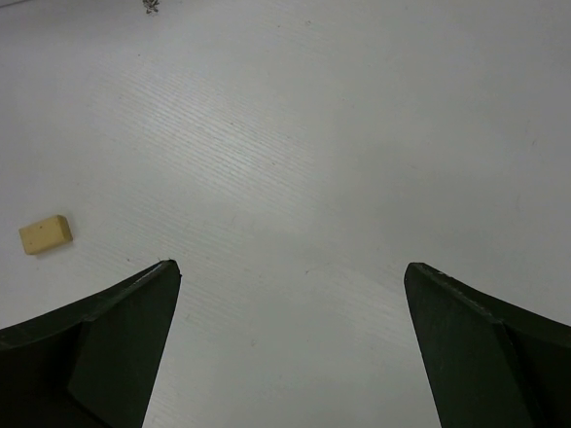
**Question:** What's the camera depth reading for pixel column 450, row 318?
[1] 10.5 cm
[2] 22.7 cm
[3] 4.8 cm
**Answer:** 1

**Question:** Under 50 cm from the camera, pixel column 382, row 242?
[1] Yes
[2] No
**Answer:** 1

**Question:** Could you estimate how far pixel column 277, row 156 is from the camera?
[1] 55.5 cm
[2] 31.1 cm
[3] 176.9 cm
[4] 99.1 cm
**Answer:** 2

**Question:** Distance of pixel column 327, row 250 from camera < 70 cm?
[1] Yes
[2] No
**Answer:** 1

**Question:** does the camera sit more than 58 cm from pixel column 166, row 182
[1] Yes
[2] No
**Answer:** 2

**Question:** Checking: how far is pixel column 320, row 339 from my camera right now?
[1] 28.9 cm
[2] 13.5 cm
**Answer:** 1

**Question:** How far is pixel column 320, row 339 from pixel column 382, row 242?
[1] 13.0 cm
[2] 8.8 cm
[3] 6.0 cm
**Answer:** 2

